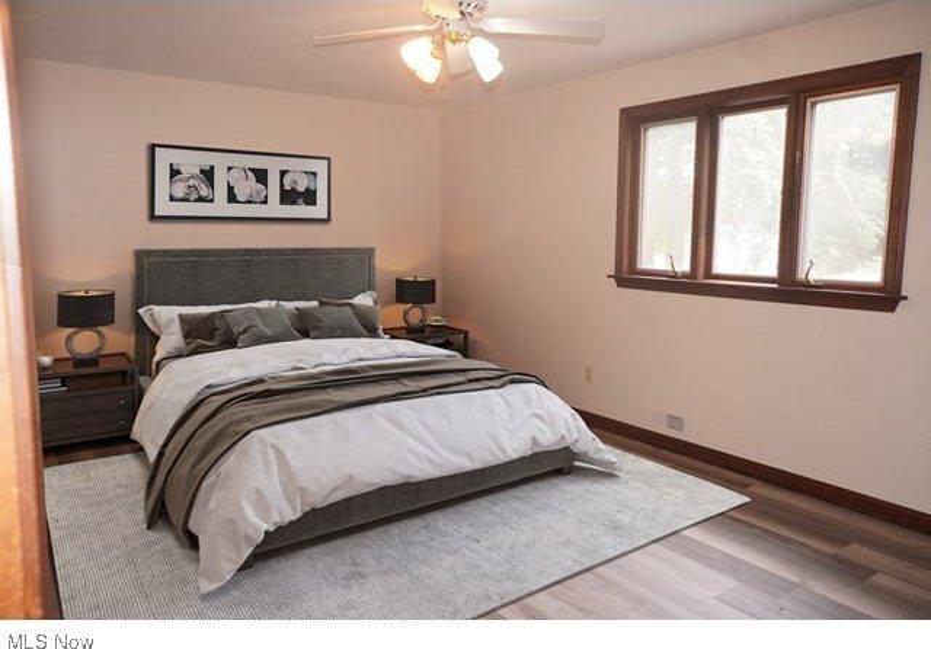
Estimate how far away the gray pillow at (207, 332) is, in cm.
441.8
